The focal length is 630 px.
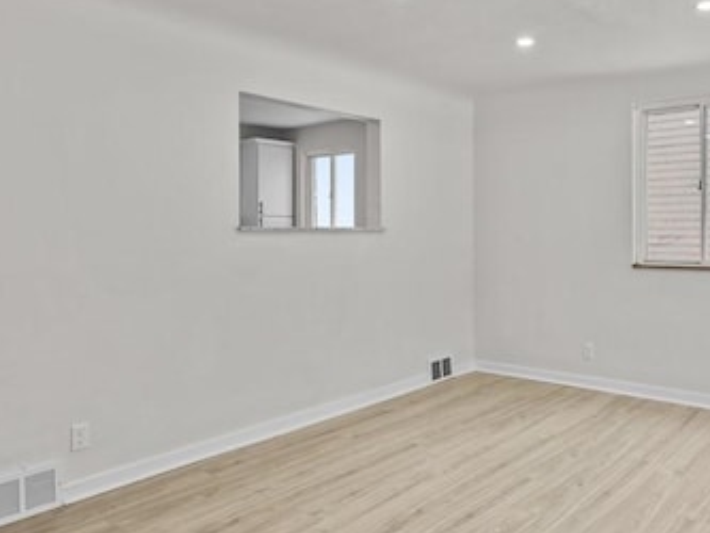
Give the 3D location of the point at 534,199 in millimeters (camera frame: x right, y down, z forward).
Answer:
(1536, -574, 5215)

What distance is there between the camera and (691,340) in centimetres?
432

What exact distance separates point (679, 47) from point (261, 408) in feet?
11.5

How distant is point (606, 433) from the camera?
383cm

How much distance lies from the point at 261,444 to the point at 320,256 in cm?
126

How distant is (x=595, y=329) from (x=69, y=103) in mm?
3869

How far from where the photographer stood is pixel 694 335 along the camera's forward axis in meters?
4.31

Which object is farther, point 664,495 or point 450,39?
point 450,39

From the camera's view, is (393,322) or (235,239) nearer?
(235,239)

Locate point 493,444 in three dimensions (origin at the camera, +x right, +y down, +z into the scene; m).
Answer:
(0.85, 1.07, 3.77)

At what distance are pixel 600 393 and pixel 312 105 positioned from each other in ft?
10.0

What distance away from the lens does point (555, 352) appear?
203 inches

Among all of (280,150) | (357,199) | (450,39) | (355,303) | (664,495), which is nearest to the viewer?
(664,495)

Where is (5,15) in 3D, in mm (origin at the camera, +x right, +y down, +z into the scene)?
(-1516, -1119, 3074)

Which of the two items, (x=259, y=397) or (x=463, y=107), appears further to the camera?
(x=463, y=107)

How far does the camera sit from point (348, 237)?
4.63 m

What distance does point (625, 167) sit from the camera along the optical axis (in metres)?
4.63

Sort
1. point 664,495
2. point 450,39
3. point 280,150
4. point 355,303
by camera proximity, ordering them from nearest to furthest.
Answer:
point 664,495 → point 450,39 → point 355,303 → point 280,150

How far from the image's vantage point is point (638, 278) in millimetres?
4602

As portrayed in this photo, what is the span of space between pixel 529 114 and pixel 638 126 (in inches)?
38.0

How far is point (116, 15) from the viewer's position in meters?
3.43

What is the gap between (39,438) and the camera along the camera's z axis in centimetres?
327

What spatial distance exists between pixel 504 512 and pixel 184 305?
6.76ft
